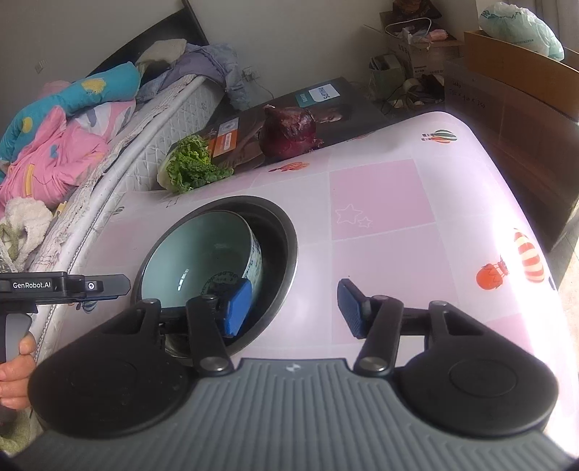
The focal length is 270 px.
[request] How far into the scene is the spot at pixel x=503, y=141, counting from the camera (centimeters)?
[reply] 58.9 centimeters
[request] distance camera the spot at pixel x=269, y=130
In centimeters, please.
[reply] 42.2 centimeters
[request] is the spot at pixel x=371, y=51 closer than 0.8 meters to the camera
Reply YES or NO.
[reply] NO
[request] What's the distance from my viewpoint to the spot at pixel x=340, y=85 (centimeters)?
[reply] 63.0 centimeters
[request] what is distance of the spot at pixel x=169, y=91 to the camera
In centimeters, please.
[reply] 97.8 centimeters
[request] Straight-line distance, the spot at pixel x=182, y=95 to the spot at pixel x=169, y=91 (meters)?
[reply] 0.070 meters
